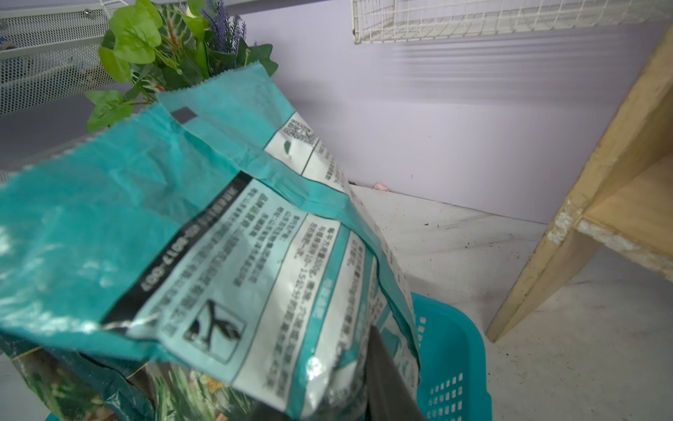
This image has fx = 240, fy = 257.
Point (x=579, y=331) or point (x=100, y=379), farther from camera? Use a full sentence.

Comparing how far point (x=579, y=331) and point (x=100, y=379) are from the camera, the farther is point (x=579, y=331).

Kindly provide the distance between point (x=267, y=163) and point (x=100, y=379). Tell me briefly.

Straight-line distance, point (x=267, y=163) to point (x=100, y=379): 223 mm.

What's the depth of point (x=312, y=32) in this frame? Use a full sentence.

The distance between the lens and point (x=312, y=32) is 442 mm.

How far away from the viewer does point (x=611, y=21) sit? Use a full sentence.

Point (x=611, y=21) is at a depth of 179 mm.

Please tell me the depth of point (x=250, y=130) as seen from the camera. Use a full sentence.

From the viewpoint of this photo, point (x=250, y=130) is 104 mm away.

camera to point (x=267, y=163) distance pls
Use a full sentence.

The camera is separated from point (x=267, y=163) by 99 mm.

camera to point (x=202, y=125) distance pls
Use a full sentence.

The distance between the lens and point (x=202, y=125) is 86 mm.

